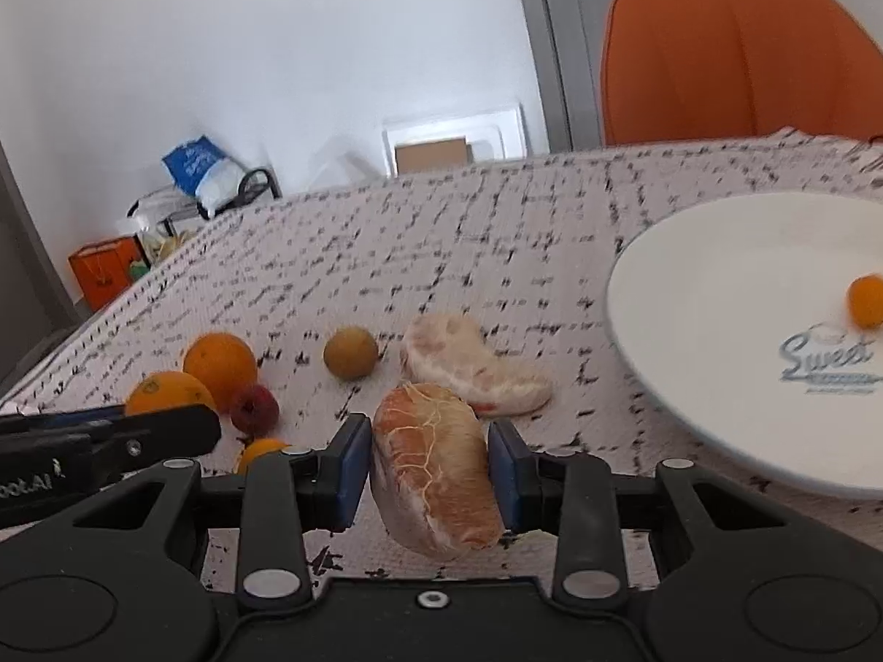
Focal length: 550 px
From the camera's view, compared with the white plate at [723, 300], is the small orange fruit at [163, 389] right or left? Return JSON.
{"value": "left"}
Along the camera's axes, how far is it from the small brownish fruit at [350, 353] to the white plate at [723, 300] in each of left/right, up/down and forward/back? I need it in cm. Count right and down and forward as positive. Return JSON.
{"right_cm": 17.9, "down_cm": -2.6, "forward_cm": -2.9}
Does the small brownish fruit at [350, 353] measure wider than 7 centimeters? Return JSON.
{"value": false}
